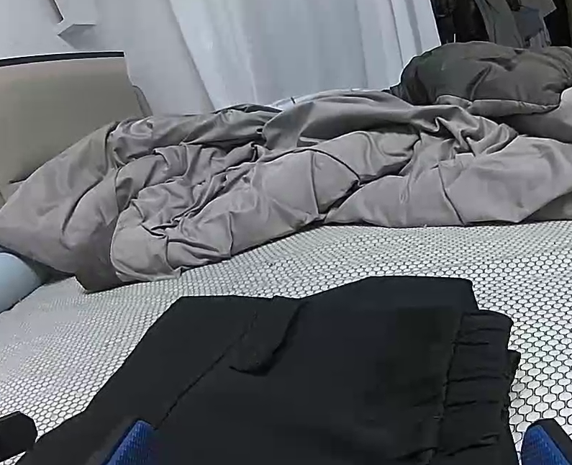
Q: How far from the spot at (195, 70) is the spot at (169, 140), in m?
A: roughly 1.103 m
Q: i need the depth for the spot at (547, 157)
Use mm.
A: Close to 569 mm.
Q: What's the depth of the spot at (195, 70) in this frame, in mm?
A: 2000 mm or so.
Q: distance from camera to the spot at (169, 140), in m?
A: About 1.052 m from the camera.
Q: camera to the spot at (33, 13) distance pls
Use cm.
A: Looks like 164.2 cm.
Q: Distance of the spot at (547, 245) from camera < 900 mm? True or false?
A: true
